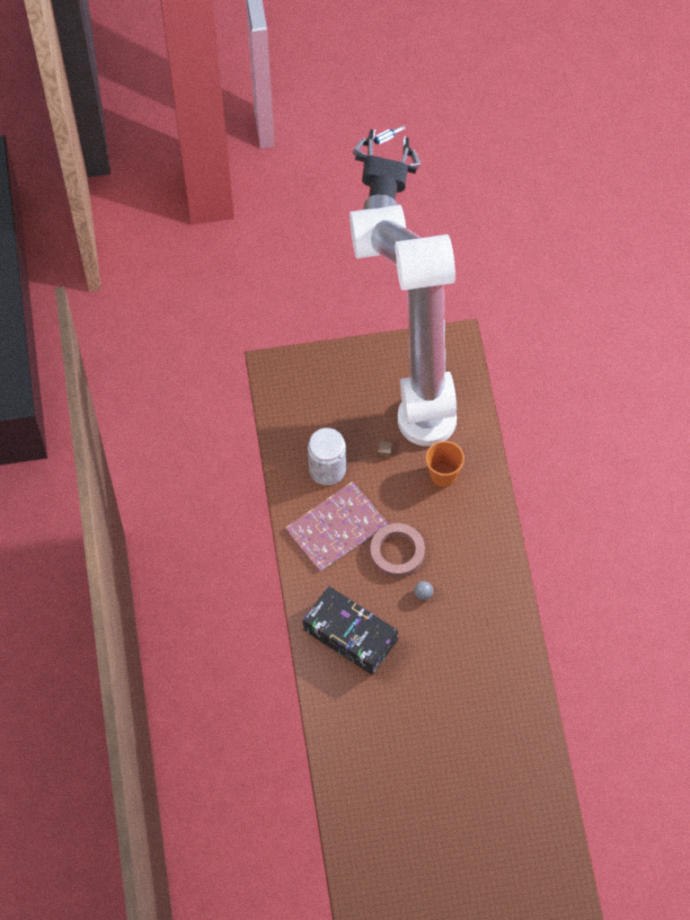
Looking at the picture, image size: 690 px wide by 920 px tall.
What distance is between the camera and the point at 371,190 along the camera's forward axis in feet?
14.89

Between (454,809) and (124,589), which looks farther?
(124,589)

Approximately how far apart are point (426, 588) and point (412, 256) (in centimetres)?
70.7

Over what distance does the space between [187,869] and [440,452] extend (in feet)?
4.25

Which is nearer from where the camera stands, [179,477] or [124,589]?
[124,589]

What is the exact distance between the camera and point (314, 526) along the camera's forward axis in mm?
4622

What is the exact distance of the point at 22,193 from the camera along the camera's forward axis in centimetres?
608.1

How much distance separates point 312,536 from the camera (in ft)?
15.13

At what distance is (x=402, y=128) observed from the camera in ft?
15.35

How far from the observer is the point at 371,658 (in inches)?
174.82

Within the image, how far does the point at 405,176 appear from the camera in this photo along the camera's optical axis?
4.58 m

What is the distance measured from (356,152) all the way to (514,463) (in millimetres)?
1349

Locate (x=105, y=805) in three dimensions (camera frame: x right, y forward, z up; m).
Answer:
(-0.581, 5.317, -0.838)

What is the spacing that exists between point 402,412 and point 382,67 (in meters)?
1.85

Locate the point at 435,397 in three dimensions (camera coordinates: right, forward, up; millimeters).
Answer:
(189, 4592, 131)

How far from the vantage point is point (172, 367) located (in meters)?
5.84

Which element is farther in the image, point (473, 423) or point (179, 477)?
point (179, 477)

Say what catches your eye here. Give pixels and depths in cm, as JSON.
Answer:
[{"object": "cube", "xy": [384, 449], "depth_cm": 468.2}, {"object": "cup", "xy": [444, 463], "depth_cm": 469.0}]
